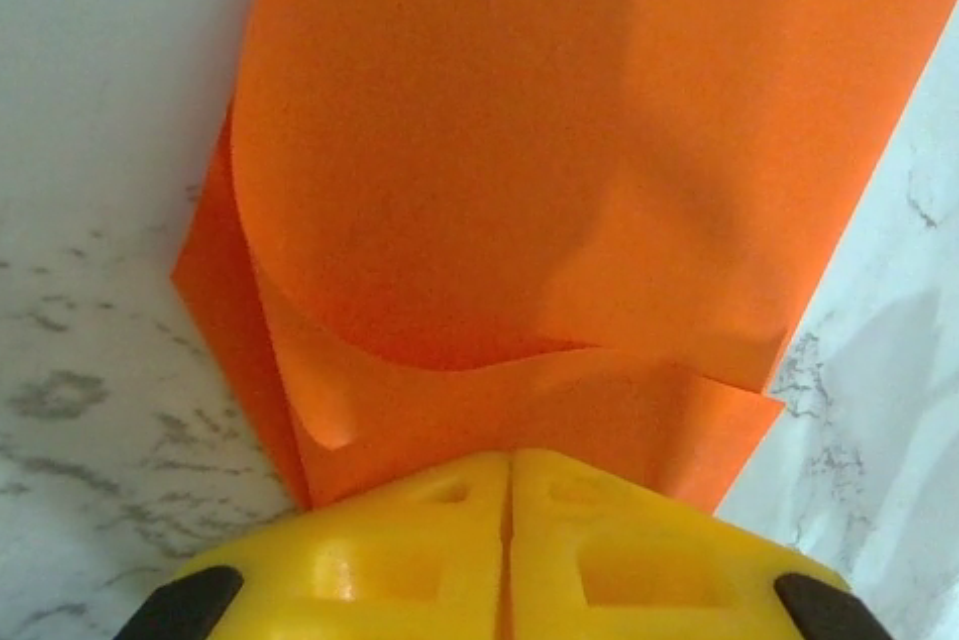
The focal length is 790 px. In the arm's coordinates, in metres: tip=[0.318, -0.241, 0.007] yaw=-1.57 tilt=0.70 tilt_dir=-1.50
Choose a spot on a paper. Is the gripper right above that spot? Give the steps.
Paper: at (620, 67)
Spot straight below the gripper: (506, 491)
Offset right in the image ≈ 0.013 m
Offset up in the image ≈ 0.050 m
Image right, in the arm's axes = (cos(yaw), sin(yaw)) = (cos(-1.57), sin(-1.57)) = (0.001, -1.000)
Image up, in the arm's axes = (-sin(yaw), cos(yaw)) = (1.000, 0.001)
Move = offset right × image right + offset up × image up = 0.013 × (0.001, -1.000) + 0.050 × (1.000, 0.001) = (0.050, -0.013) m
Target = tip + move = (0.318, -0.241) + (0.050, -0.013) = (0.368, -0.254) m
Length of the move = √(0.050² + (-0.013)²) = 0.052 m
Lined up (within 0.02 m)? 0.052 ≥ 0.02, so no
